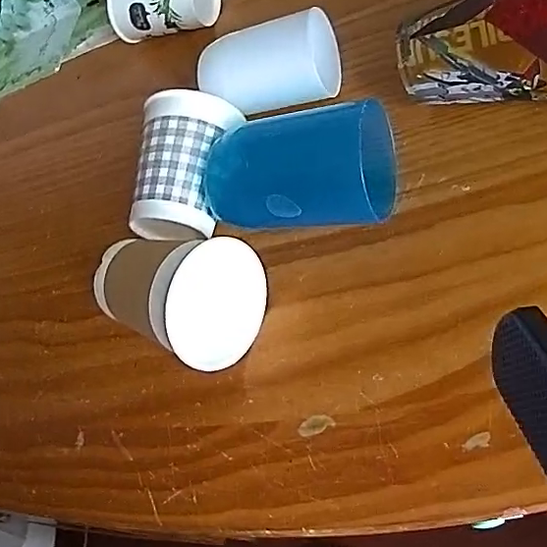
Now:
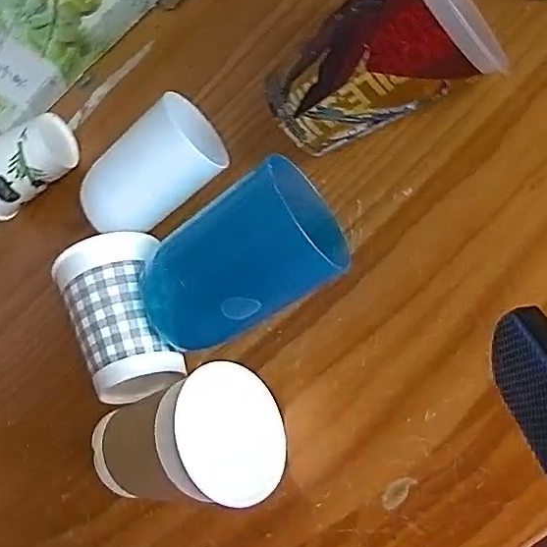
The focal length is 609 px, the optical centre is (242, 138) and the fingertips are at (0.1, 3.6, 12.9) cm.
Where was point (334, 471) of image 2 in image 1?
[278, 380]
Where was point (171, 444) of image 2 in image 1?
[163, 290]
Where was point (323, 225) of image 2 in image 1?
[384, 178]
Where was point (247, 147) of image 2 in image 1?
[360, 83]
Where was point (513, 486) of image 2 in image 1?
[407, 473]
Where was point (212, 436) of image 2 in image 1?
[200, 298]
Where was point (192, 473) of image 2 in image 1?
[167, 322]
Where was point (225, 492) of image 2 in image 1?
[185, 351]
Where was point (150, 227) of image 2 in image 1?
[246, 109]
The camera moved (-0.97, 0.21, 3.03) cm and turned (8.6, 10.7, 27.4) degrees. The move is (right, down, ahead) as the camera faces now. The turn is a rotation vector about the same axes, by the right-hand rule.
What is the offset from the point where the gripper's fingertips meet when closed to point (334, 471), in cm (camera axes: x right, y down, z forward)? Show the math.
Same point in image 1: (278, 380)
Lens distortion: large, but it mostly cancels out here
With the camera's turn undone = (278, 380) rotated by (-8.6, -10.7, -27.4) degrees = (303, 466)
Parallax in x = 303 − 334 = -31 px
Pixels from centre = 303 − 242 = 61 px
Depth = (focal length × move right − pixels from centre × move ahead) / parallax = (609 × (-0.97) − 61 × 3.03) / (-31) = (-590.73 − 184.83) / (-31) = -775.56 / (-31) = 25.0 cm
Right of the camera ≈ 4.3 cm
Down from the camera ≈ 15.5 cm
Offset = (right, down, depth) − fingertips = (4.3, 15.5, 25.0) − (0.1, 3.6, 12.9) = (4.2, 11.9, 12.1) cm
Between the fingers? no
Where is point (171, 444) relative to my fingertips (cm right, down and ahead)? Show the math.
Same point in image 1: (163, 290)
Lens distortion: too large to triangulate
Estimated depth ≈ 23.3 cm
Right of the camera ≈ -3.0 cm
Down from the camera ≈ 12.9 cm
Offset = (right, down, depth) − fingertips = (-3.0, 12.9, 23.3) − (0.1, 3.6, 12.9) = (-3.1, 9.3, 10.4) cm
Between the fingers? no
